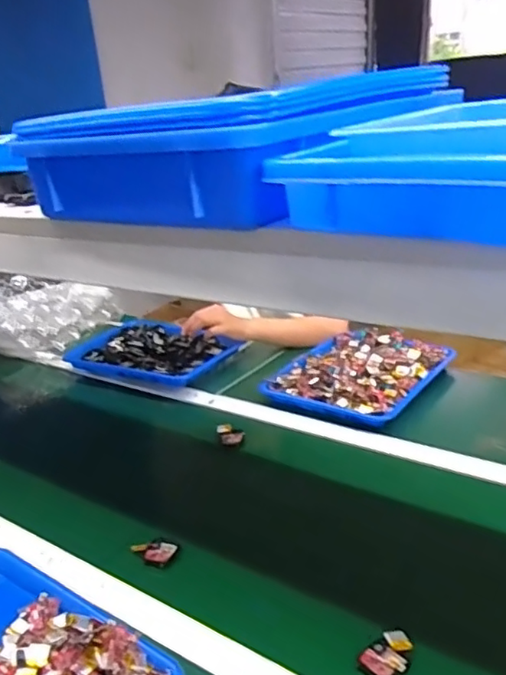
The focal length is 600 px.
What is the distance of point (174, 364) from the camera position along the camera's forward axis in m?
1.128

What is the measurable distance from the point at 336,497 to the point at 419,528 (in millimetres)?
179

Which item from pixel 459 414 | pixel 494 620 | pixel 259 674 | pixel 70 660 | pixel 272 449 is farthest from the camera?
pixel 272 449

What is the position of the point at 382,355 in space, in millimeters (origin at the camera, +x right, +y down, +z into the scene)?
(226, 35, 1080)

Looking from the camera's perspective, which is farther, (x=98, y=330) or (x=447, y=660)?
(x=98, y=330)

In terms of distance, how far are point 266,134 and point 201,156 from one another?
41mm

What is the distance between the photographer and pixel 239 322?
1171 millimetres

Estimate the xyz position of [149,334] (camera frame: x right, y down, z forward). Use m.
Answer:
(-0.211, -0.005, 1.211)

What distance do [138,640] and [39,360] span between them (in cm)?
79.8

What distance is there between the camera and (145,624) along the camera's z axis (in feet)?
2.764

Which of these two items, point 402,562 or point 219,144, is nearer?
point 219,144

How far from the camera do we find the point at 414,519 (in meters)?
1.264

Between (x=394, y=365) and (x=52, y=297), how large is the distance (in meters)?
0.777

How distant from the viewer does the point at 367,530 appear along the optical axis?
1.282 metres

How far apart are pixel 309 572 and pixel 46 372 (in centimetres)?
73.2

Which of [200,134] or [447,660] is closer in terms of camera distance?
[200,134]

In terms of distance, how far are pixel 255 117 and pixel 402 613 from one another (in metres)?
1.161

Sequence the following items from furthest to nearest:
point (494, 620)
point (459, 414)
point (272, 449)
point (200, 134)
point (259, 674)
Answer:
point (272, 449) > point (494, 620) > point (459, 414) > point (259, 674) > point (200, 134)

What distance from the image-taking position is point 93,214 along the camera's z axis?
1.638 feet

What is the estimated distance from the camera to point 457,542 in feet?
4.045

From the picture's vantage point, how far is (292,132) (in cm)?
38.5

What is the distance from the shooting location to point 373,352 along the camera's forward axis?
1.097m

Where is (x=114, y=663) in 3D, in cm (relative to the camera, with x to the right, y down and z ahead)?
(-12.7, 30.0, 52.3)
